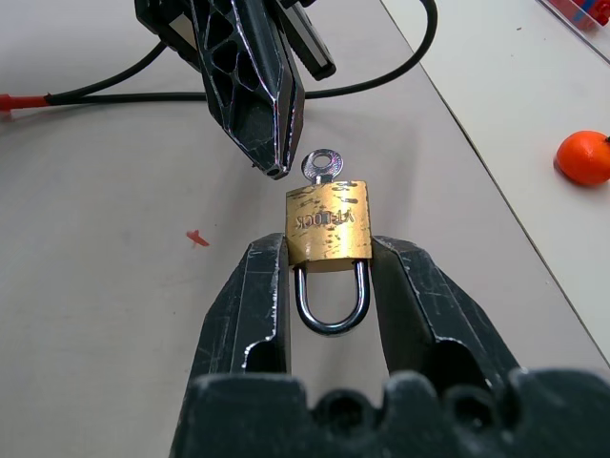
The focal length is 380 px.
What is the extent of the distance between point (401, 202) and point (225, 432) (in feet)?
0.681

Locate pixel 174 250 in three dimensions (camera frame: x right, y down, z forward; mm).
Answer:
(-69, 13, 211)

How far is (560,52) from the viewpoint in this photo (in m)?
0.344

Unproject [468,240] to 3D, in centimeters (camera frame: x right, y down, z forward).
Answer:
(10.2, 0.8, 22.8)

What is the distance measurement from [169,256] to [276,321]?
0.159 meters

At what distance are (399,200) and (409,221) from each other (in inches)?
0.63

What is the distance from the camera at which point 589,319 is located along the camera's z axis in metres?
0.209

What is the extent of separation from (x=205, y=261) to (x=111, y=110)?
0.136 m

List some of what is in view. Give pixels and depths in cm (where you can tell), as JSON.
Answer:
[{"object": "black cables", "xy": [403, 69]}, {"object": "key", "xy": [322, 166], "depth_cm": 12.2}, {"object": "brass padlock", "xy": [328, 233], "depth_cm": 10.2}]

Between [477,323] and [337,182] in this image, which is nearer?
[477,323]

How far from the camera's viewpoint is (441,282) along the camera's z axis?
0.073 metres

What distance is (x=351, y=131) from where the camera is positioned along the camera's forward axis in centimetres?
26.7

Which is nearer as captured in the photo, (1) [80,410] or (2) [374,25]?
(1) [80,410]

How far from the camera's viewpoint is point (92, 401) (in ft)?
0.549

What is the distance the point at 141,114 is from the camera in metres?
0.261

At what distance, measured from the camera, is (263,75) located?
109 millimetres

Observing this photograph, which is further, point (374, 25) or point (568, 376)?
point (374, 25)

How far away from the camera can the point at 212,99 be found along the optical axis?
0.116 metres
